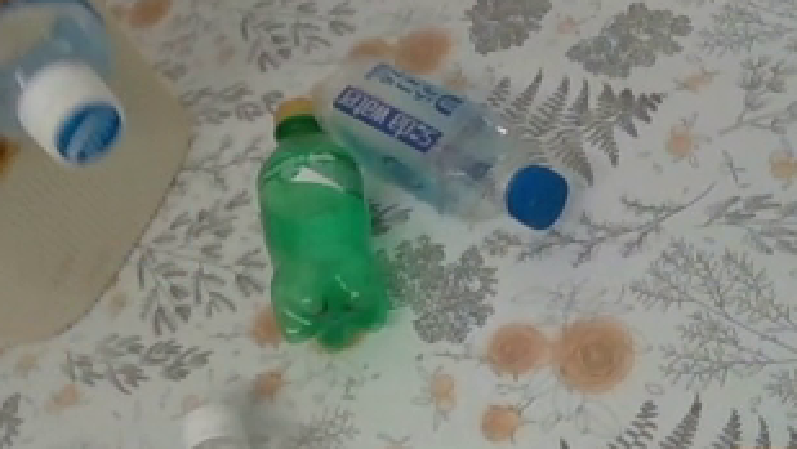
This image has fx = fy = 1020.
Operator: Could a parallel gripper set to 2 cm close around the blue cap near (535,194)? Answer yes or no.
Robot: No
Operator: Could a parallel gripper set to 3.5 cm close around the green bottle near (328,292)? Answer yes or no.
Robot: No
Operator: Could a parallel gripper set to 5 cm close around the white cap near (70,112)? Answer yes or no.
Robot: Yes
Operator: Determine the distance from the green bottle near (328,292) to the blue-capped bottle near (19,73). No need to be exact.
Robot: ~22 cm
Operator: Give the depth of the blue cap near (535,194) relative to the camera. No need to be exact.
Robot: ~53 cm
